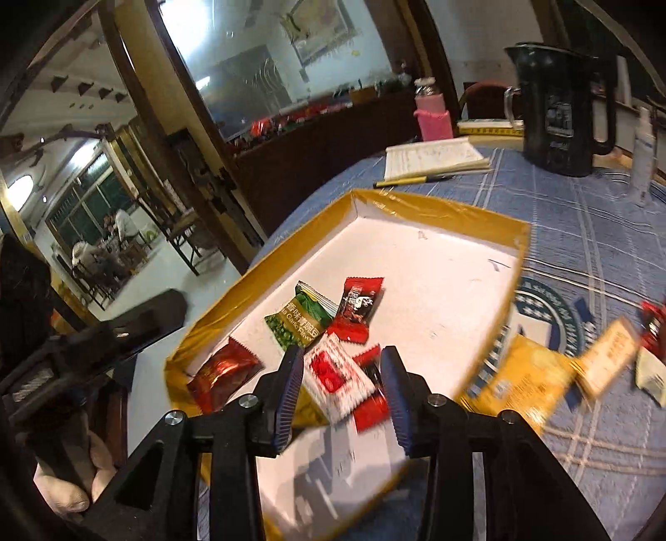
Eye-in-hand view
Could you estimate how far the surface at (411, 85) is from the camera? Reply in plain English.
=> The surface at (411, 85) appears at a camera distance of 1.144 m.
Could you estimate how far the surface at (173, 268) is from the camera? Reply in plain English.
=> The surface at (173, 268) appears at a camera distance of 2.636 m.
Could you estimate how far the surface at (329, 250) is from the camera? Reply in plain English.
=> The surface at (329, 250) appears at a camera distance of 0.315 m.
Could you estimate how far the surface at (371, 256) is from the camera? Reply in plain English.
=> The surface at (371, 256) appears at a camera distance of 0.282 m.
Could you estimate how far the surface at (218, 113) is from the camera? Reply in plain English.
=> The surface at (218, 113) appears at a camera distance of 0.956 m.
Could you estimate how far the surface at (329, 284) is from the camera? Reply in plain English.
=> The surface at (329, 284) appears at a camera distance of 0.274 m.
